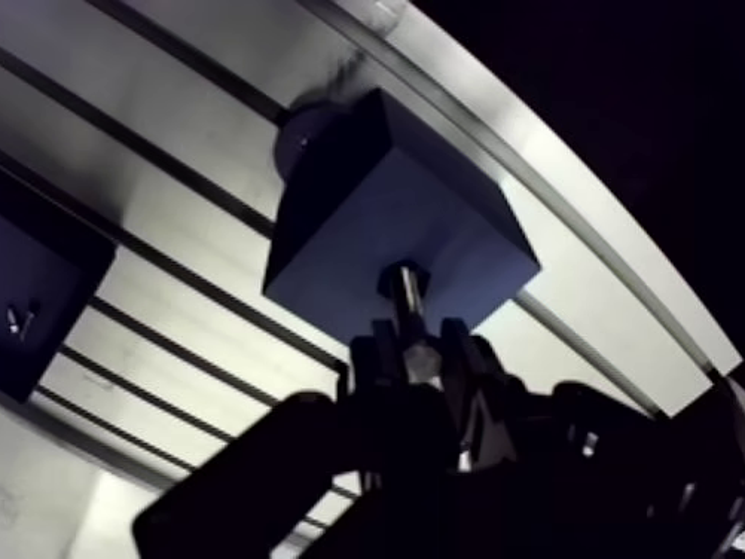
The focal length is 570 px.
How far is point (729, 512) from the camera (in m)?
0.088
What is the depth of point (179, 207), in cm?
27.0
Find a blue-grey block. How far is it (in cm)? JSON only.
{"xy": [391, 201], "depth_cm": 18.6}
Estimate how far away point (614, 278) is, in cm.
28.2
